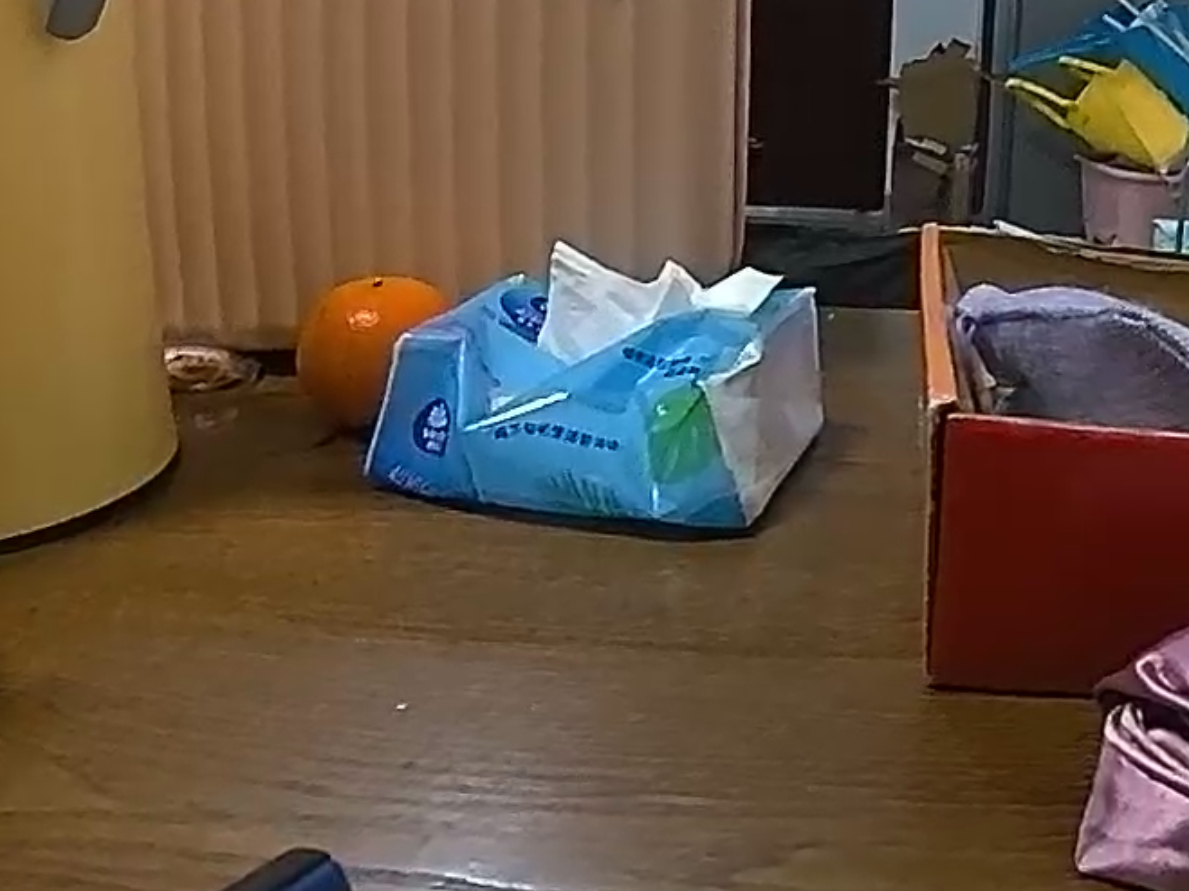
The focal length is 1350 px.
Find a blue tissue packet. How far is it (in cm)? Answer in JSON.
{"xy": [697, 412], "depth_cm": 38.6}
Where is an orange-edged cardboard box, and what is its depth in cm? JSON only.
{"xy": [1078, 541], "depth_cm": 29.8}
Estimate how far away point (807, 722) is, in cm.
30.6
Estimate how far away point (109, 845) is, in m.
0.25
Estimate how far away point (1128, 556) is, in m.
0.30
